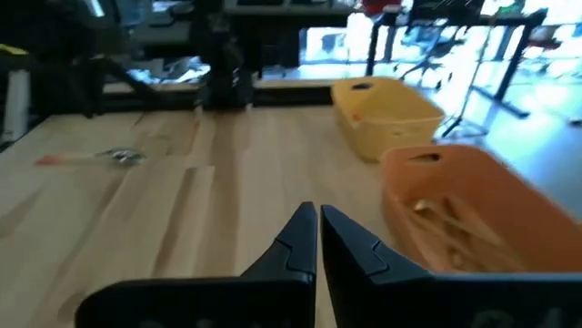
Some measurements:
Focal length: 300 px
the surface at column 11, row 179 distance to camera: 432 mm
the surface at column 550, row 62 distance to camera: 3557 mm
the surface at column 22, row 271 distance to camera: 307 mm
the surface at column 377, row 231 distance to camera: 362 mm
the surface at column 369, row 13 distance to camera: 2279 mm
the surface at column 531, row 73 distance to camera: 3424 mm
